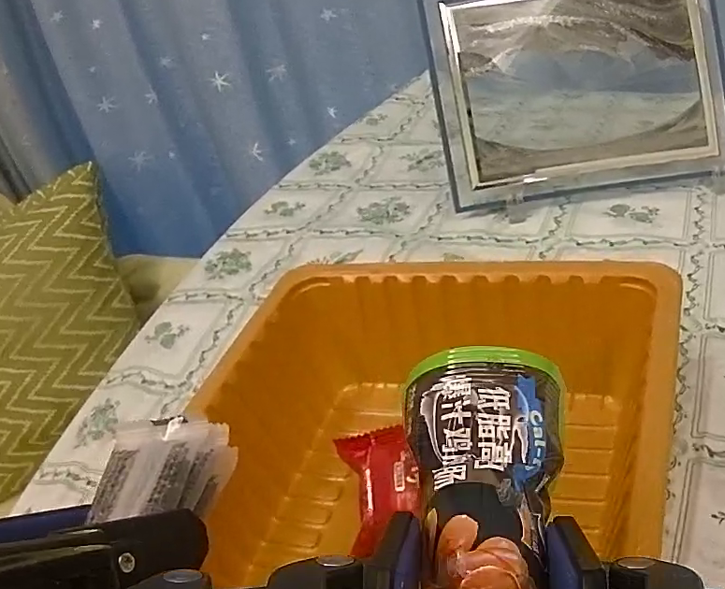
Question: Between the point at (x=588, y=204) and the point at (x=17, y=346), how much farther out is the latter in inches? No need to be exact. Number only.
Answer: 15

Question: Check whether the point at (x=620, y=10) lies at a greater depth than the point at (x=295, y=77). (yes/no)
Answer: no

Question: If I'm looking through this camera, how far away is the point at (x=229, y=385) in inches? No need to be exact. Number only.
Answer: 13

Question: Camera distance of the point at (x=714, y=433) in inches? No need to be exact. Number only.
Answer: 11

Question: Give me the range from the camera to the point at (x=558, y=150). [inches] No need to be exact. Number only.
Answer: 19

